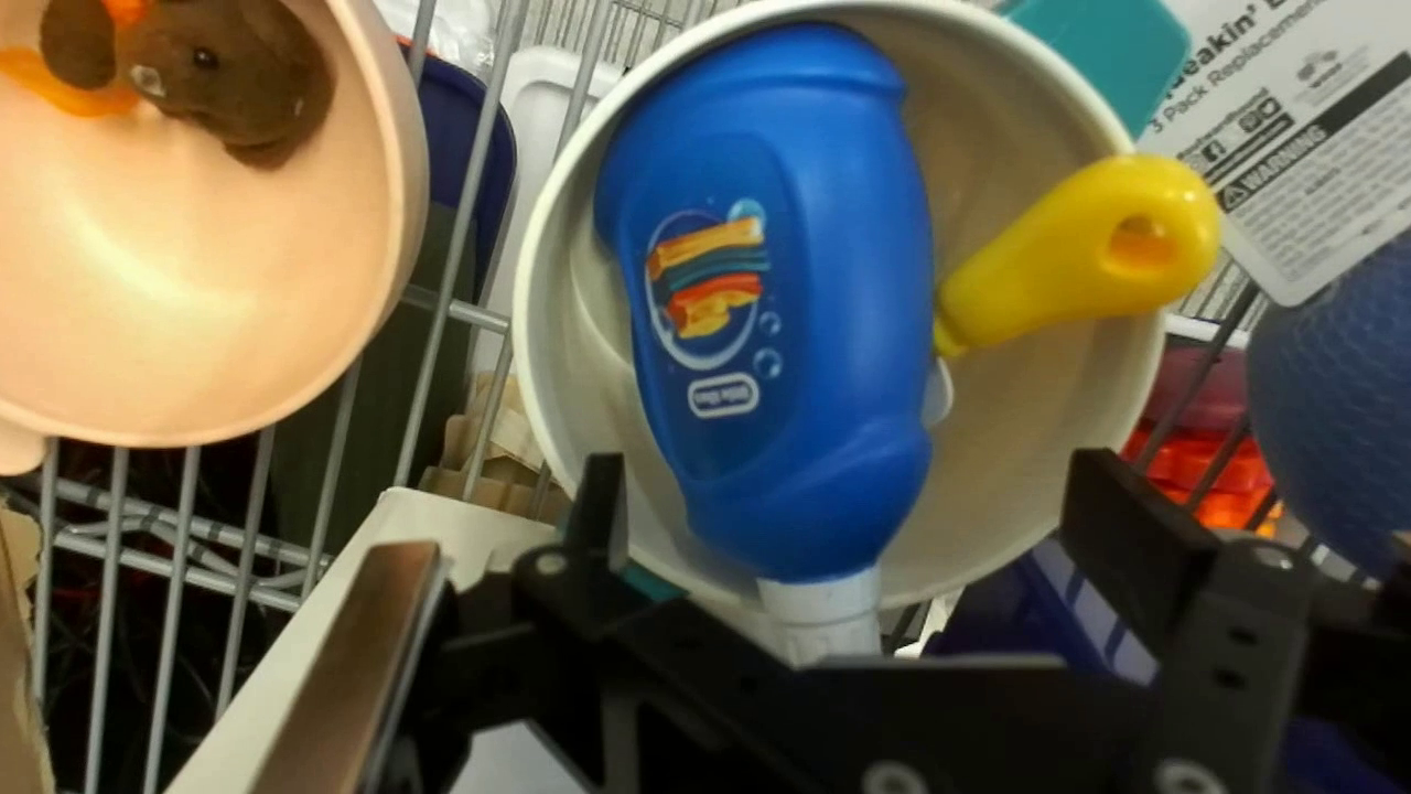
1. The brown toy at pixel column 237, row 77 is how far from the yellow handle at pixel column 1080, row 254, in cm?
16.8
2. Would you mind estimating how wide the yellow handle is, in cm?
2.6
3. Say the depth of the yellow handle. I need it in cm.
13.9
